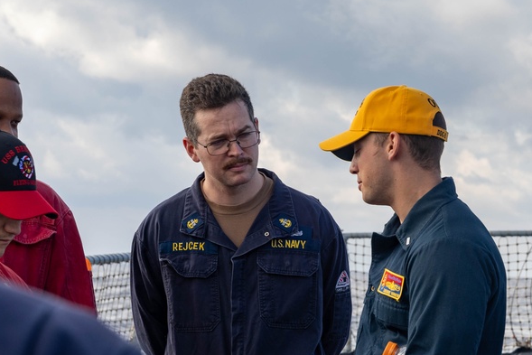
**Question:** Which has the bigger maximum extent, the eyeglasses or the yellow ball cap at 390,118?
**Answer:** the yellow ball cap

